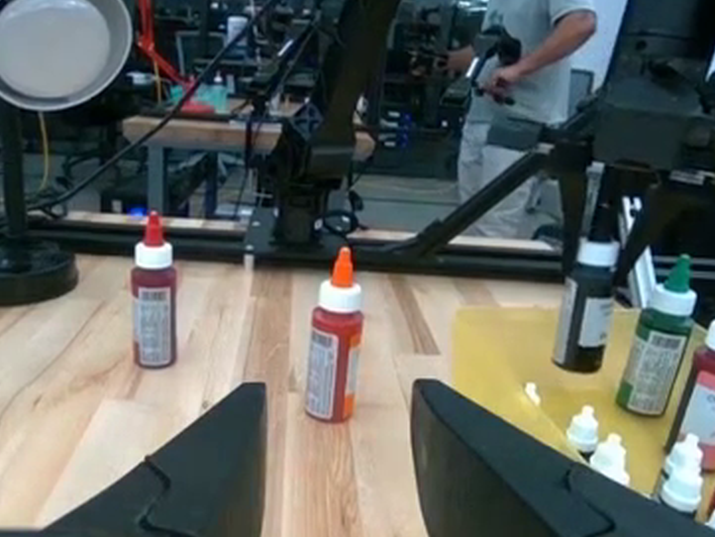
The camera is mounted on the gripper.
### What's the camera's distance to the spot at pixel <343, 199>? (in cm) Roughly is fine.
around 79 cm

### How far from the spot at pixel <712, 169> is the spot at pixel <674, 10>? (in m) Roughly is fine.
around 0.10 m

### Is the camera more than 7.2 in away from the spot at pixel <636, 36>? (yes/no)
yes

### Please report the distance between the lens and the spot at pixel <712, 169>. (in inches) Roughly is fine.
around 16 in

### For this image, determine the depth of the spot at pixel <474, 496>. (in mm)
around 80 mm

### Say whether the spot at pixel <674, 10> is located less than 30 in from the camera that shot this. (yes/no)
yes

